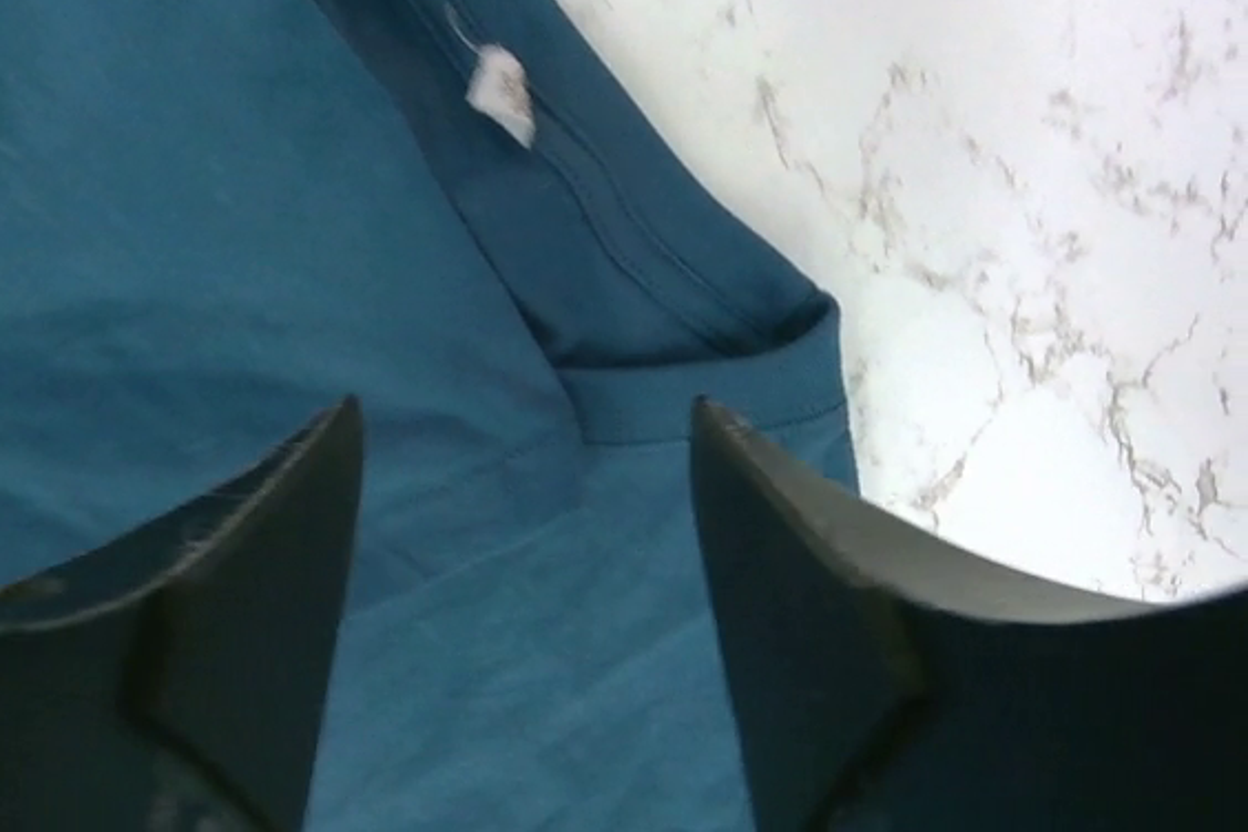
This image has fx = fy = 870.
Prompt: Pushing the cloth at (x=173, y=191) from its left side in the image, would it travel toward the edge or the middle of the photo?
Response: the middle

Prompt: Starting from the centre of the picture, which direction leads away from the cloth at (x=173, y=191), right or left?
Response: right

